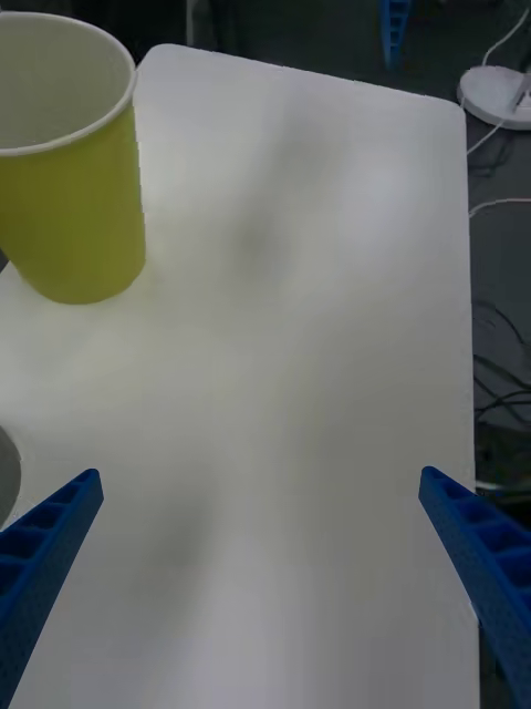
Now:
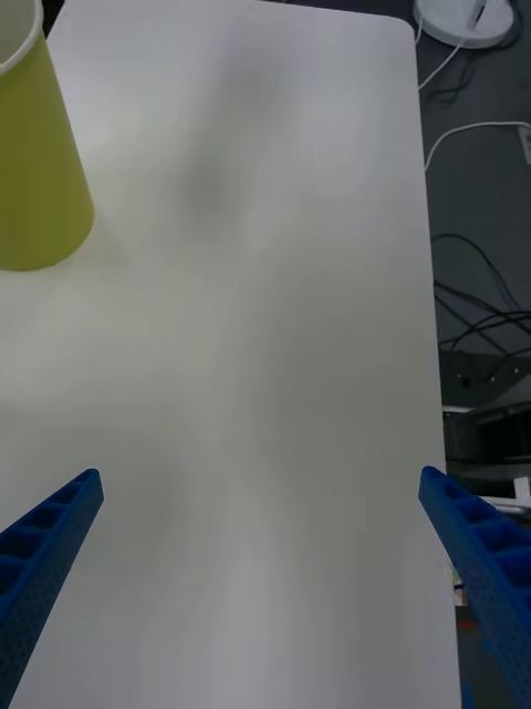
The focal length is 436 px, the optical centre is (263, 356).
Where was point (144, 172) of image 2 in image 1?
[198, 222]
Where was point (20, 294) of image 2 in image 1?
[66, 327]
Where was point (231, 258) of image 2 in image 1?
[275, 314]
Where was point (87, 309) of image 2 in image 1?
[129, 350]
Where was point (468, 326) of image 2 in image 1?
[495, 398]
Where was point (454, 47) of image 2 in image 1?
[493, 126]
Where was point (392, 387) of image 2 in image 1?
[426, 462]
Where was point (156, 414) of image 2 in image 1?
[186, 464]
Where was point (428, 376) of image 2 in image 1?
[465, 455]
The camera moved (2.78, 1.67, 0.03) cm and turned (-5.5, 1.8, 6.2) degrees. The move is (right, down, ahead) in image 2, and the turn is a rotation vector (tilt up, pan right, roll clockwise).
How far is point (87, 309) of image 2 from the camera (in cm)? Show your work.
Match in image 1: (129, 350)
Lens distortion: small
Corrected for the turn = (129, 350) rotated by (5.5, -1.8, -6.2) degrees = (111, 323)
Parallax in x = 111 - 87 = 24 px
Pixels from centre = 111 - 263 = -152 px
Depth = (focal length × move right - pixels from centre × move ahead) / parallax = (436 × 2.78 - (-152) × 0.03) / 24 = (1212.08 - (-4.56)) / 24 = 1216.64 / 24 = 50.7 cm
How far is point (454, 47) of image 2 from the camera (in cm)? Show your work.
Match in image 1: (493, 126)
Lens distortion: small
Corrected for the turn = (493, 126) rotated by (5.5, -1.8, -6.2) degrees = (460, 49)
Parallax in x = 460 - 454 = 6 px, too small to triangulate
Estimated depth ≈ 196.5 cm
